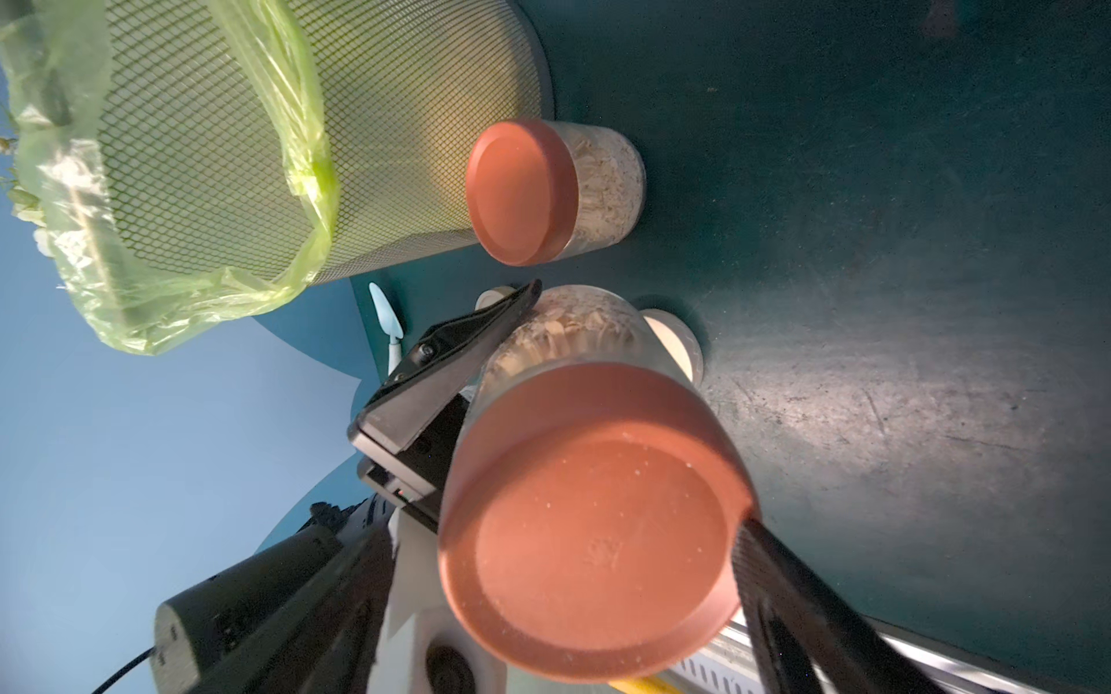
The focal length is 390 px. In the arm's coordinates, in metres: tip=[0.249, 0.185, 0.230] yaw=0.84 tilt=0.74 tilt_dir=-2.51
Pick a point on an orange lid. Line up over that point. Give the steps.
Orange lid: at (594, 528)
Spot straight below the gripper: (558, 547)
Error right in the image: about 0.007 m
Error up in the image: about 0.006 m
Image right, in the arm's axes = (cos(yaw), sin(yaw)) = (cos(0.84), sin(0.84)) = (0.667, 0.745)
Image up, in the arm's axes = (-sin(yaw), cos(yaw)) = (-0.745, 0.667)
Move = error right * image right + error up * image up = 0.007 * (0.667, 0.745) + 0.006 * (-0.745, 0.667) = (0.000, 0.009) m
Goal = tip + move = (0.249, 0.185) + (0.000, 0.009) = (0.249, 0.194) m
Distance to move = sqrt(0.000^2 + 0.009^2) = 0.009 m
Already lined up (within 0.02 m)? 0.009 < 0.02, so yes
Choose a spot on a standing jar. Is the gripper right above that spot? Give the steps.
Standing jar: at (600, 187)
Spot straight below the gripper: (558, 547)
Error right in the image: about -0.103 m (measured in the arm's xy plane; from this camera angle, the point appears right of the landing spot)
Error up in the image: about 0.078 m
Image right, in the arm's axes = (cos(yaw), sin(yaw)) = (cos(0.84), sin(0.84)) = (0.667, 0.745)
Image up, in the arm's axes = (-sin(yaw), cos(yaw)) = (-0.745, 0.667)
Move = error right * image right + error up * image up = -0.103 * (0.667, 0.745) + 0.078 * (-0.745, 0.667) = (-0.127, -0.025) m
Goal = tip + move = (0.249, 0.185) + (-0.127, -0.025) = (0.122, 0.160) m
Distance to move = sqrt((-0.127)^2 + (-0.025)^2) = 0.129 m
Lined up (within 0.02 m)? 0.129 >= 0.02, so no
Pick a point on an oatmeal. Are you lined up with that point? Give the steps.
Oatmeal: at (565, 328)
Spot straight below the gripper: (558, 547)
Error right in the image: about -0.029 m
Error up in the image: about 0.037 m
Image right, in the arm's axes = (cos(yaw), sin(yaw)) = (cos(0.84), sin(0.84)) = (0.667, 0.745)
Image up, in the arm's axes = (-sin(yaw), cos(yaw)) = (-0.745, 0.667)
Move = error right * image right + error up * image up = -0.029 * (0.667, 0.745) + 0.037 * (-0.745, 0.667) = (-0.047, 0.003) m
Goal = tip + move = (0.249, 0.185) + (-0.047, 0.003) = (0.202, 0.188) m
Distance to move = sqrt((-0.047)^2 + 0.003^2) = 0.047 m
Lined up (within 0.02 m)? 0.047 >= 0.02, so no
